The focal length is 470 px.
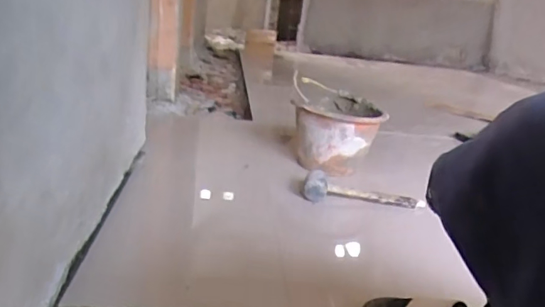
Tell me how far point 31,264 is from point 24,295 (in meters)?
0.036

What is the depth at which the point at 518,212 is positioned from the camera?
1.204 feet

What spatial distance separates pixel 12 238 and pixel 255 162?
38.04 inches

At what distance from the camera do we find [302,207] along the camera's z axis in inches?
48.83

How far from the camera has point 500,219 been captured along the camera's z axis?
1.224 ft

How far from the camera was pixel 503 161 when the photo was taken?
14.62 inches

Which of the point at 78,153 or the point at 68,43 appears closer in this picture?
the point at 68,43

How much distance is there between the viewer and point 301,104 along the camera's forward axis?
1.334 meters

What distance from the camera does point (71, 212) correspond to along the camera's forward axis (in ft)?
2.279

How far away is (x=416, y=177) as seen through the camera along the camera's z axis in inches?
58.35

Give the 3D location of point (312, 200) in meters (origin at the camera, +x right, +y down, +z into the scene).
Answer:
(0.099, 0.118, 1.163)

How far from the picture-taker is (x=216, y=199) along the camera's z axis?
137.3 cm

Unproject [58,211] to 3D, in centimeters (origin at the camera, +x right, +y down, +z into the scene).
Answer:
(-29.0, 7.8, 63.5)

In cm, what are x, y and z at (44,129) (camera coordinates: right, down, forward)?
(-27.9, -2.9, 57.5)

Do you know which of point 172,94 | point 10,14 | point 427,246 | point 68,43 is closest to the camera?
point 10,14

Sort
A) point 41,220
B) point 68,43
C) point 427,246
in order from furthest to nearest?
point 427,246 → point 68,43 → point 41,220

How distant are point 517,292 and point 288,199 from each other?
880 mm

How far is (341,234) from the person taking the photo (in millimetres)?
1273

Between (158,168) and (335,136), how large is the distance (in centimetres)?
51.1

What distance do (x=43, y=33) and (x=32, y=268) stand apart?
0.902ft

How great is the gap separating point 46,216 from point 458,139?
164.0cm

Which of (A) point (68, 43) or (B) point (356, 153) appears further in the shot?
(B) point (356, 153)

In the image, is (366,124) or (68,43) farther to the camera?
(366,124)
